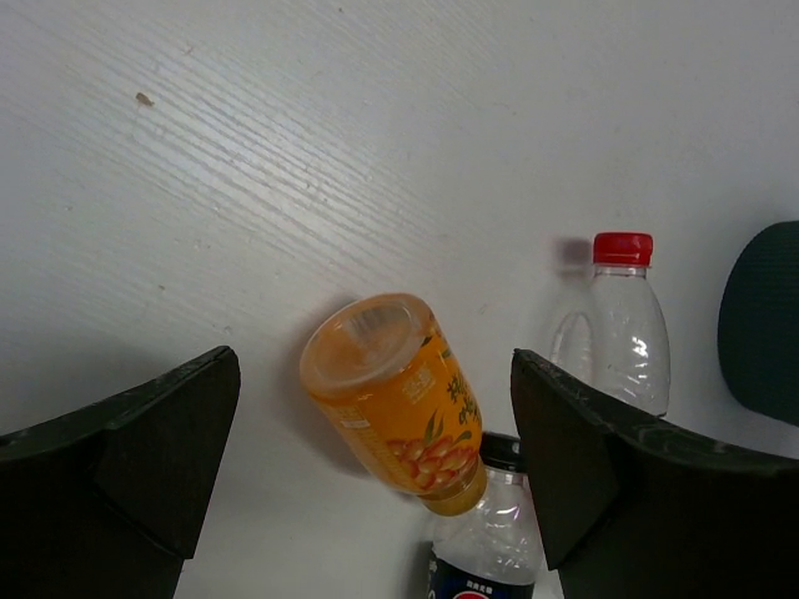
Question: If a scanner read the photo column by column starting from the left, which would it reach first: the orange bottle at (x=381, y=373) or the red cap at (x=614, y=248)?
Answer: The orange bottle.

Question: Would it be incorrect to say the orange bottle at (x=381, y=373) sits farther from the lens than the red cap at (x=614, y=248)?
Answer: Yes.

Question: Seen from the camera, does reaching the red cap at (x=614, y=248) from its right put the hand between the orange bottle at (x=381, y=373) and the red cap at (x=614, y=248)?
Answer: No.

